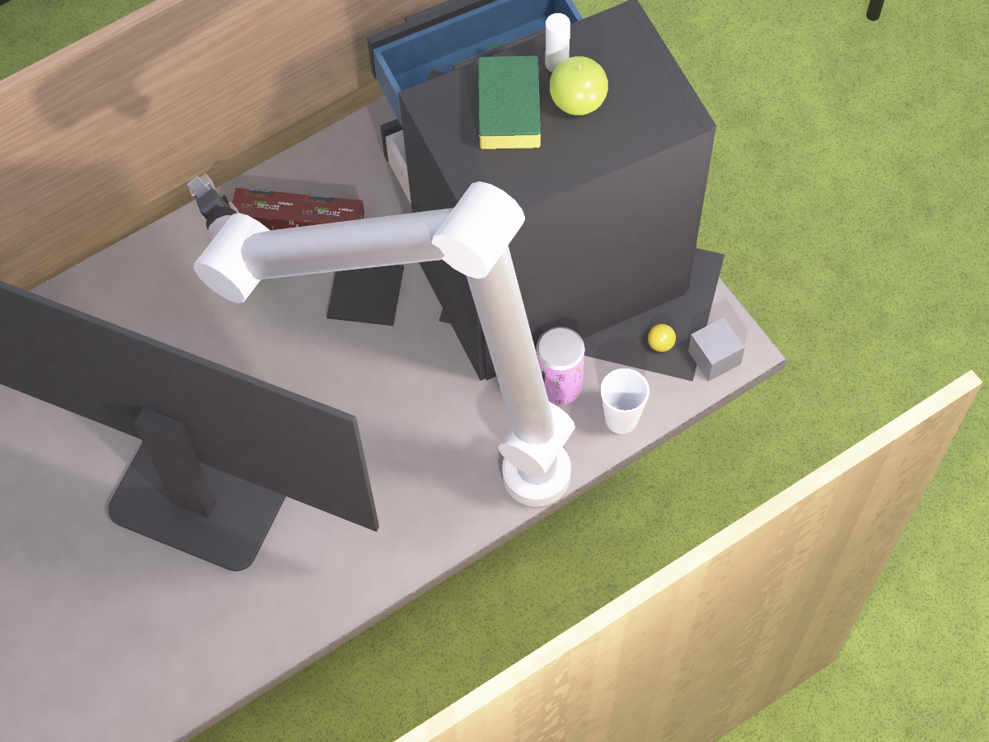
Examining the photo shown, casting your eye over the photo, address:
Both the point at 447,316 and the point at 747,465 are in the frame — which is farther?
the point at 747,465

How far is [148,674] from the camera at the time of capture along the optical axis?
7.822 feet

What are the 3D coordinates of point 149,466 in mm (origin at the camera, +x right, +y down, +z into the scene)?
(-479, 132, 2503)

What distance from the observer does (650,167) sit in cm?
223.7

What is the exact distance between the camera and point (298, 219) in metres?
2.639

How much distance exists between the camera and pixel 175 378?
210.5cm

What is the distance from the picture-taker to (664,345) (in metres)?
2.546

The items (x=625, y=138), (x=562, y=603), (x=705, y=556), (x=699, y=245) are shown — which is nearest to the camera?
(x=705, y=556)

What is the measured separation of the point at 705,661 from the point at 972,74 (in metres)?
1.689

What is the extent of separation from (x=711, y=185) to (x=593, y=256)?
1.228 metres

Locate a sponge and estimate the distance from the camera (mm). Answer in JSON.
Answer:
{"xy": [508, 102], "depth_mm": 2207}

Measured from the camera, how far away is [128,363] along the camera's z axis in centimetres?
212.7

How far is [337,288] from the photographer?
262.4 cm

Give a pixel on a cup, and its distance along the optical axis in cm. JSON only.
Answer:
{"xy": [624, 399], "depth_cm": 252.4}

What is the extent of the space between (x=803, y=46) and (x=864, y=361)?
2.361 ft

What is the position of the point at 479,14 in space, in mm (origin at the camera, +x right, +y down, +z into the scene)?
(-21, -491, 2481)

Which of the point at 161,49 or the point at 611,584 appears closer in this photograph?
the point at 161,49

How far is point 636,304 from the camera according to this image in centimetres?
256.9

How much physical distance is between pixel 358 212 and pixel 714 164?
1.138m
